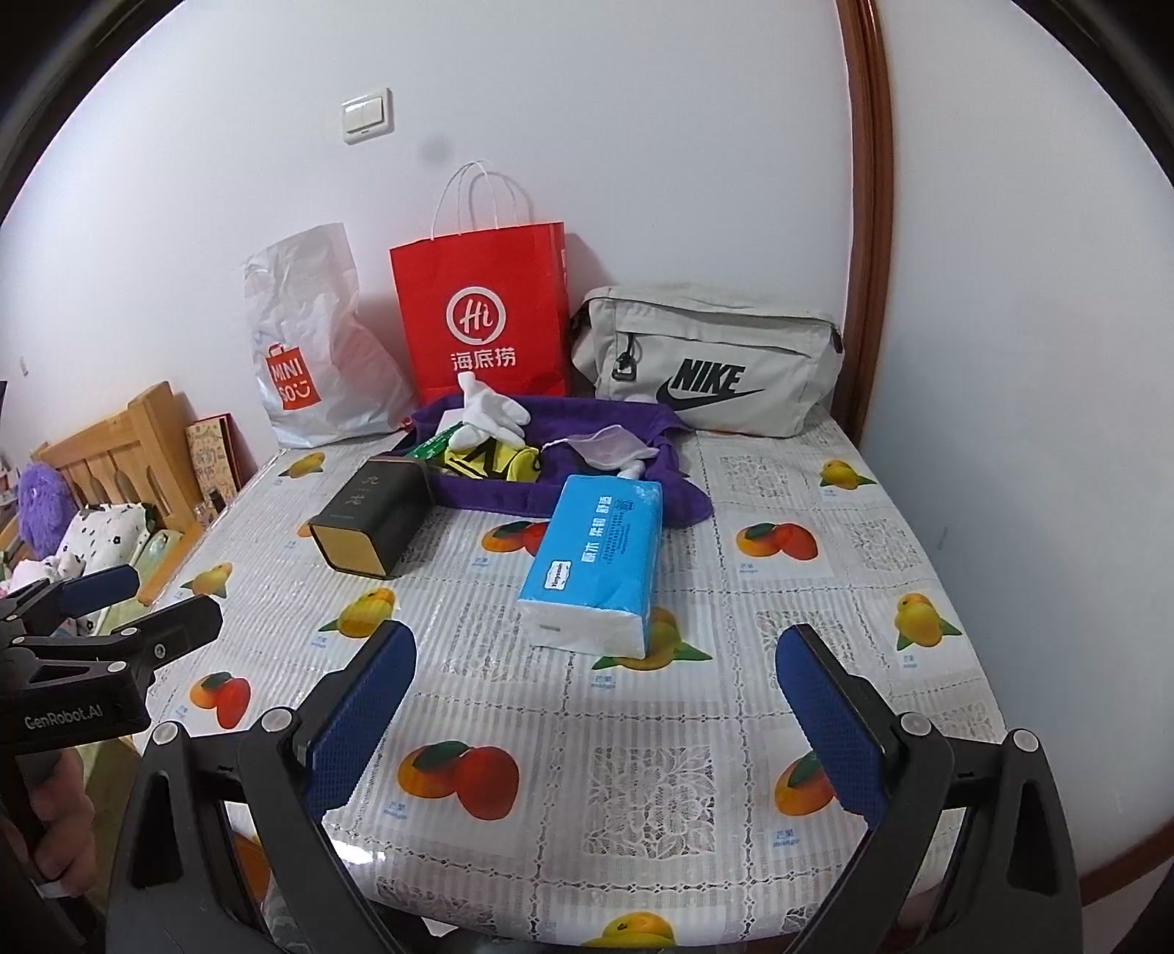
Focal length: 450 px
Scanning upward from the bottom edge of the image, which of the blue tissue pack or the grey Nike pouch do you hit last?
The grey Nike pouch
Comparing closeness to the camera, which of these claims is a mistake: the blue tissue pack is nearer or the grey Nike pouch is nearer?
The grey Nike pouch is nearer
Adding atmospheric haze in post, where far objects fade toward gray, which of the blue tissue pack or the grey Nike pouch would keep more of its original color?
The blue tissue pack
